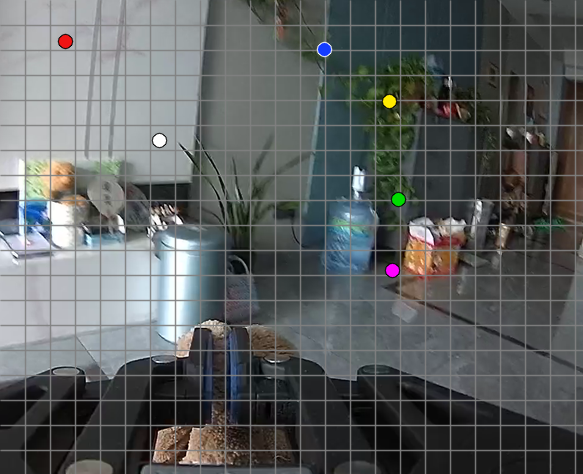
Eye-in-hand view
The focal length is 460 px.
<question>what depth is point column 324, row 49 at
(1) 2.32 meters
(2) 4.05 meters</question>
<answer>1</answer>
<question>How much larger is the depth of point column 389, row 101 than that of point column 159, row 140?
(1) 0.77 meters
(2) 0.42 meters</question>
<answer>1</answer>
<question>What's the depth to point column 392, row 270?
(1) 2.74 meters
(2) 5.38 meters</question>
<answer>1</answer>
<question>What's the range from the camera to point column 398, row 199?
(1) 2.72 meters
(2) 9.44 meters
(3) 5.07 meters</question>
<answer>1</answer>
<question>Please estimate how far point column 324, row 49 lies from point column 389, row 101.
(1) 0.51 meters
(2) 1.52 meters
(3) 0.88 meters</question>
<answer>1</answer>
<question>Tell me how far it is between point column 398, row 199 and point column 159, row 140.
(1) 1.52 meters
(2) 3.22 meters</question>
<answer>1</answer>
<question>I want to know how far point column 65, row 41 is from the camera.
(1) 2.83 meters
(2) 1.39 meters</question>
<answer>2</answer>
